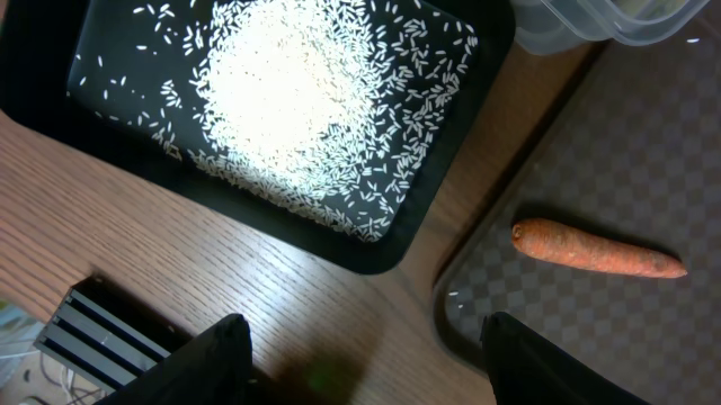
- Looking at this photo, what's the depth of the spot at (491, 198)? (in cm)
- ~26.6 cm
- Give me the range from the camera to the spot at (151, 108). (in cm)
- ~25.5 cm
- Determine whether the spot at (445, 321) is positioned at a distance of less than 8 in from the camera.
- no
